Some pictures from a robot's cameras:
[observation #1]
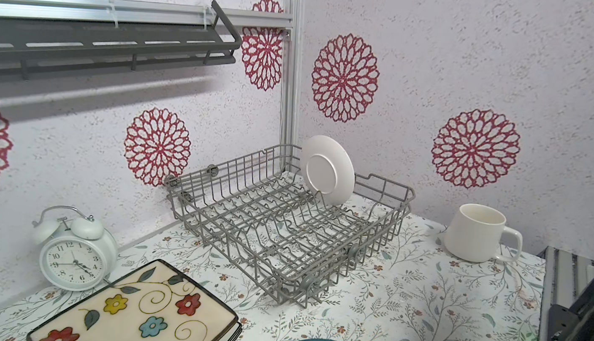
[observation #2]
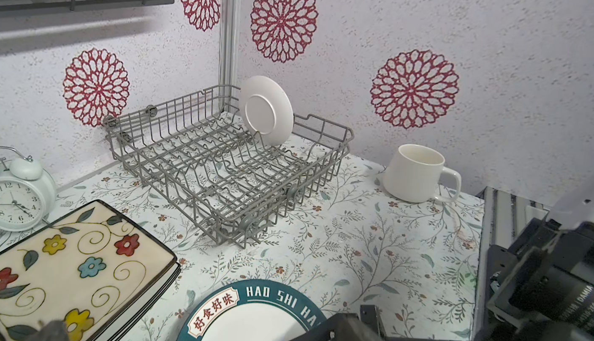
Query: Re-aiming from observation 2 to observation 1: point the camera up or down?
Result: up
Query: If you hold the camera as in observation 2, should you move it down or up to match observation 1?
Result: up
